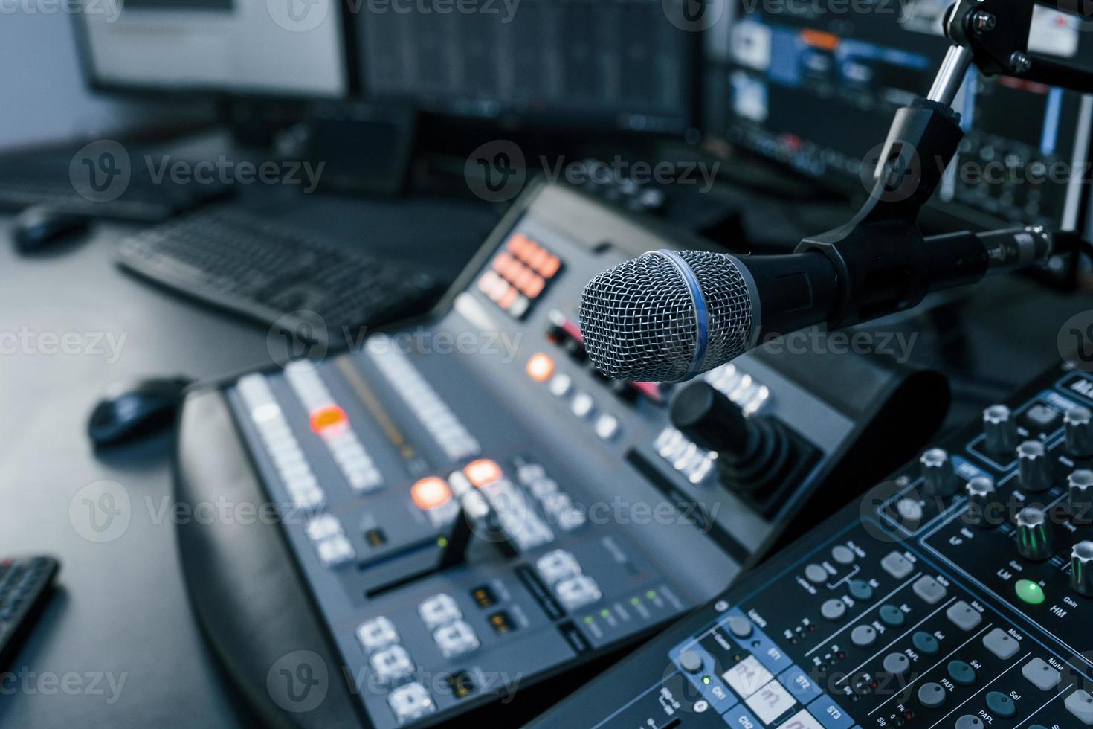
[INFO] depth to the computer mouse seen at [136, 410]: 42in
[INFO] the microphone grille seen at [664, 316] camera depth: 26in
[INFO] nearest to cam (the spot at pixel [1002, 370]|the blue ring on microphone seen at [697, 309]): the blue ring on microphone seen at [697, 309]
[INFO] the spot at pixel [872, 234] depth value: 28in
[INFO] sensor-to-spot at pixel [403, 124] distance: 62in
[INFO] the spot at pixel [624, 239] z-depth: 40in
